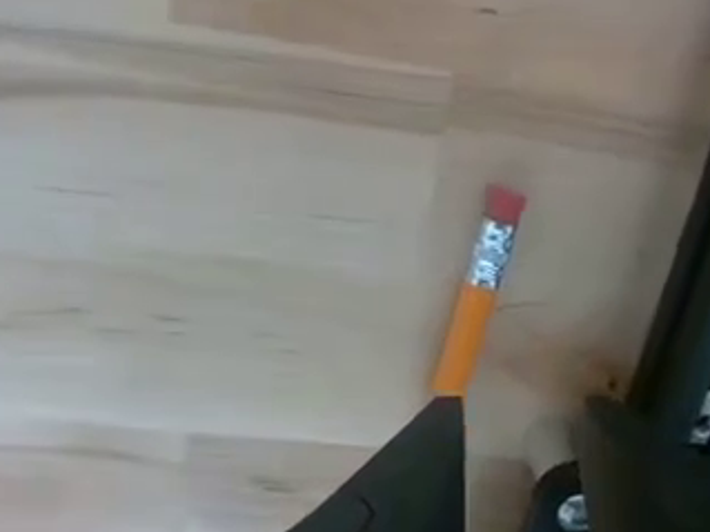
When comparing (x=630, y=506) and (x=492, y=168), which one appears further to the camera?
(x=492, y=168)

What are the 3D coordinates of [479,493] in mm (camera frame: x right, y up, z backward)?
(32, -59, -183)

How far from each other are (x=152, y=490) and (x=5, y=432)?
0.035 meters

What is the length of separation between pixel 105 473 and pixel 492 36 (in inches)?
5.22

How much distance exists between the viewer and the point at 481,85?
0.143 metres

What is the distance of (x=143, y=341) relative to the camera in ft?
0.542

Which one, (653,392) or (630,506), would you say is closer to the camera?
(630,506)

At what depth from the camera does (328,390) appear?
0.558ft

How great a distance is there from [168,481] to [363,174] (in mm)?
90

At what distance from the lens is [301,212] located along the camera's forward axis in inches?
6.03

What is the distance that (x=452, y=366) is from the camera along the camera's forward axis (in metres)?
0.164

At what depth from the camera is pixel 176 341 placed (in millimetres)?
165

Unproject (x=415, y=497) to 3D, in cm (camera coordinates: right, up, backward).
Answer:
(0.6, -2.3, -7.2)

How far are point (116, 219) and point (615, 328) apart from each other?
0.366ft

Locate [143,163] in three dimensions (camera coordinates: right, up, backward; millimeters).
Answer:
(-41, 20, -149)

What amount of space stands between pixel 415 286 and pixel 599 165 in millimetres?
47

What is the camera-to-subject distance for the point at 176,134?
147 mm

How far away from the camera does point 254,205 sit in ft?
0.501

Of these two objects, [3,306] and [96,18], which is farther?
[3,306]

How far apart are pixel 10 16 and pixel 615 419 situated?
124 mm

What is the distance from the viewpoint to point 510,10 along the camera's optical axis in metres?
0.137

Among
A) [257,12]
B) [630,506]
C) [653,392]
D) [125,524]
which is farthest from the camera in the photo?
[125,524]

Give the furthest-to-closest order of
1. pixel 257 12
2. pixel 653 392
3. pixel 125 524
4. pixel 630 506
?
pixel 125 524 → pixel 653 392 → pixel 257 12 → pixel 630 506
